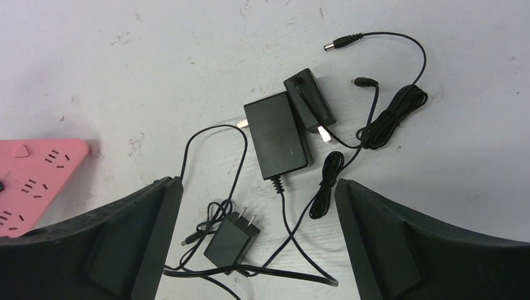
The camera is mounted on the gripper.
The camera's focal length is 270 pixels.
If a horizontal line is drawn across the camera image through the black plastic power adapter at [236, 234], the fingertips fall above it.
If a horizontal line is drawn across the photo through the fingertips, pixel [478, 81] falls above it.
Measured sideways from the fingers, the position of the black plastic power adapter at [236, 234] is 2.3 cm to the left.
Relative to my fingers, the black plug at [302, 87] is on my right.
